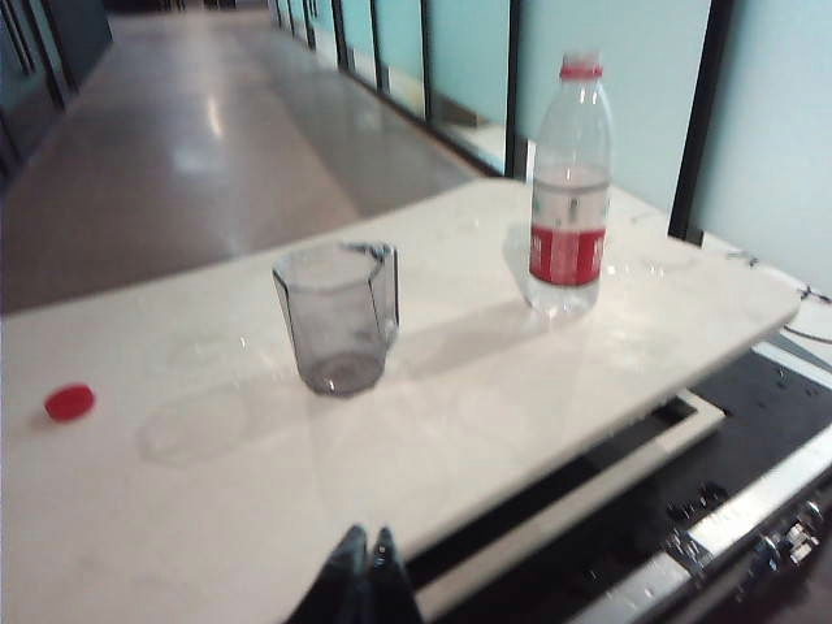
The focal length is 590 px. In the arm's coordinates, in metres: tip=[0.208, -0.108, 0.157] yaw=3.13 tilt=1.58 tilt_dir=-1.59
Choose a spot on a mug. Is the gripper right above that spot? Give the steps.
Mug: pixel (339, 316)
Going straight down, the gripper lands: below the image
Offset right in the image ≈ -0.063 m
Offset up in the image ≈ 0.297 m
Image right, in the arm's axes = (cos(yaw), sin(yaw)) = (cos(3.13), sin(3.13)) = (-1.000, 0.012)
Image up, in the arm's axes = (-sin(yaw), cos(yaw)) = (-0.012, -1.000)
Move = offset right * image right + offset up * image up = -0.063 * (-1.000, 0.012) + 0.297 * (-0.012, -1.000) = (0.059, -0.298) m
Goal = tip + move = (0.208, -0.108) + (0.059, -0.298) = (0.267, -0.406) m
Distance to move = sqrt(0.059^2 + (-0.298)^2) = 0.304 m
Lined up (within 0.02 m)? 0.304 >= 0.02, so no
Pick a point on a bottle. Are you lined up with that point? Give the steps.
Bottle: pixel (571, 189)
Going straight down, the gripper lands: below the image
Offset right in the image ≈ 0.118 m
Offset up in the image ≈ 0.404 m
Image right, in the arm's axes = (cos(yaw), sin(yaw)) = (cos(3.13), sin(3.13)) = (-1.000, 0.012)
Image up, in the arm's axes = (-sin(yaw), cos(yaw)) = (-0.012, -1.000)
Move = offset right * image right + offset up * image up = 0.118 * (-1.000, 0.012) + 0.404 * (-0.012, -1.000) = (-0.123, -0.403) m
Goal = tip + move = (0.208, -0.108) + (-0.123, -0.403) = (0.085, -0.511) m
Distance to move = sqrt((-0.123)^2 + (-0.403)^2) = 0.421 m
Lined up (within 0.02 m)? 0.421 >= 0.02, so no
